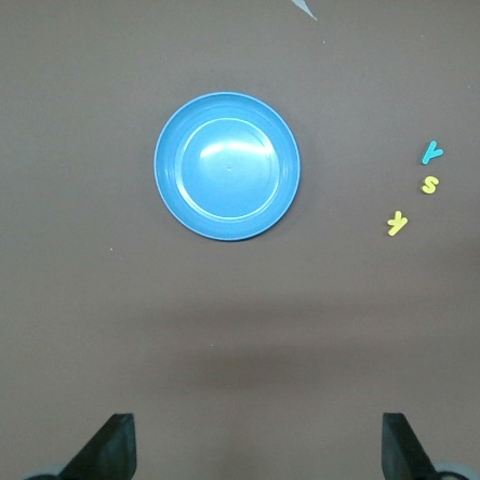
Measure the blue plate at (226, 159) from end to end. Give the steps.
Actual size: about 19.9 cm
Edge pixels: (174, 113), (279, 218)
Apparent size = sqrt((279 - 174)^2 + (218 - 113)^2) = 148 px
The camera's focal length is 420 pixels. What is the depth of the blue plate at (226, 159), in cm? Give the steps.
Depth = focal length * actual size / apparent size = 420 * 19.9 / 148 = 56.5 cm
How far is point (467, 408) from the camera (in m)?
0.67
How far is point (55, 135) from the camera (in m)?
0.58
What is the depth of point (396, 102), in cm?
59.0
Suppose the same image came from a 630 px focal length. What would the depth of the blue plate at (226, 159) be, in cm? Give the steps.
Depth = focal length * actual size / apparent size = 630 * 19.9 / 148 = 84.7 cm
